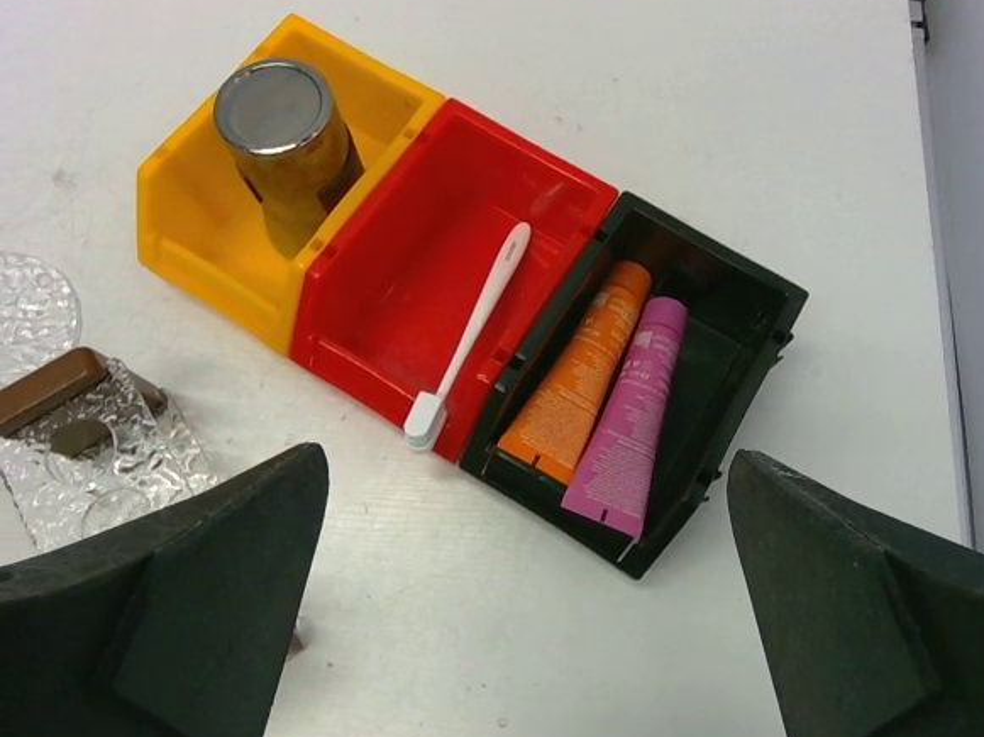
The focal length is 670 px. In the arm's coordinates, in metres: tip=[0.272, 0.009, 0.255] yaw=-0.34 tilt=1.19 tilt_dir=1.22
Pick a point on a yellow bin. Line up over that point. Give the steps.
Yellow bin: pixel (205, 241)
Going straight down, the gripper lands at: (521, 550)
Gap right in the image ~ -0.209 m
Gap up in the image ~ 0.193 m
Image right, in the arm's axes = (cos(yaw), sin(yaw)) = (cos(-0.34), sin(-0.34)) = (0.943, -0.333)
Image up, in the arm's axes = (-sin(yaw), cos(yaw)) = (0.333, 0.943)
Move = gap right * image right + gap up * image up = -0.209 * (0.943, -0.333) + 0.193 * (0.333, 0.943) = (-0.133, 0.252) m
New position = tip + move = (0.272, 0.009) + (-0.133, 0.252) = (0.139, 0.261) m
Distance to move = sqrt((-0.133)**2 + 0.252**2) = 0.285 m
Already lined up (within 0.02 m)? 0.285 >= 0.02, so no
